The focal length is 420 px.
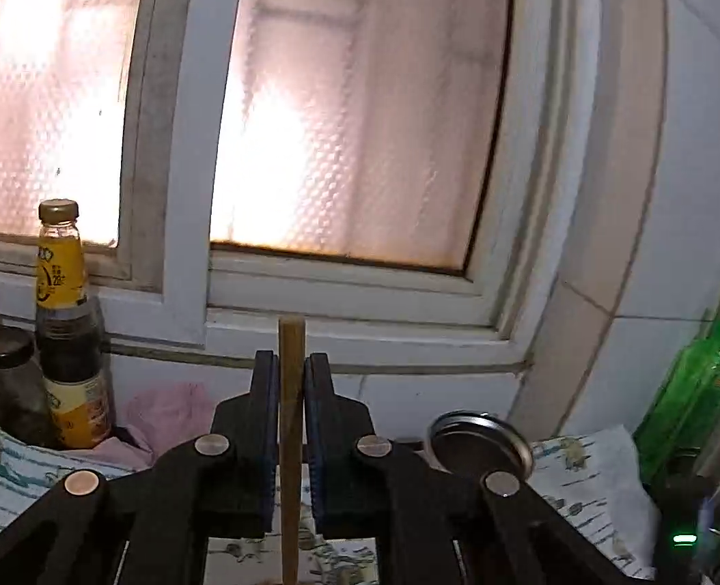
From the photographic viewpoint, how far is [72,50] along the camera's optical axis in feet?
0.855

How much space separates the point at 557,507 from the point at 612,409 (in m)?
0.129

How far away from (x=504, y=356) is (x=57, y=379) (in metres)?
0.458

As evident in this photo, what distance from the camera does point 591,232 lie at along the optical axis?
1.270 ft

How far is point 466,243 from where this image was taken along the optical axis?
0.498m

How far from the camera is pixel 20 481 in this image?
0.228 metres

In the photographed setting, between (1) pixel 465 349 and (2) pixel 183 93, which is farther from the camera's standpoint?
(1) pixel 465 349

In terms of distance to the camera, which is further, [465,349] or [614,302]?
[465,349]

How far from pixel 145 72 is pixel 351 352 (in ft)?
1.046

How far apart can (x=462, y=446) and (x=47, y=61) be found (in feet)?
1.641

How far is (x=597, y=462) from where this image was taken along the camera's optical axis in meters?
0.364

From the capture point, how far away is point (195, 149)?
29.3 centimetres

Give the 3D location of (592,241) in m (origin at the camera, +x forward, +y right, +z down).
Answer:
(0.385, 0.243, -0.046)

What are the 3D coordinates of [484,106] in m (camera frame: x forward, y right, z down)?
(0.434, 0.151, -0.207)

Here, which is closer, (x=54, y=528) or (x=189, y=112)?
(x=54, y=528)

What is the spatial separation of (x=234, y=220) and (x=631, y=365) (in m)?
0.468

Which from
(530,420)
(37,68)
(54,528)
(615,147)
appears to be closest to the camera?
(54,528)

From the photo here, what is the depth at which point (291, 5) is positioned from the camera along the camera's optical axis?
0.348 meters

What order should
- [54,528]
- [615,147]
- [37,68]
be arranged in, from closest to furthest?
[54,528] → [37,68] → [615,147]

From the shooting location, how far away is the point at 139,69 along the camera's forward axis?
269 mm

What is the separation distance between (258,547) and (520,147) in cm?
47.2

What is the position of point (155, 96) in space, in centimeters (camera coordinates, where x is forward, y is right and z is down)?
(27.6, -15.7, -15.5)

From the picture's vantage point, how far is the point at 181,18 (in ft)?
0.823
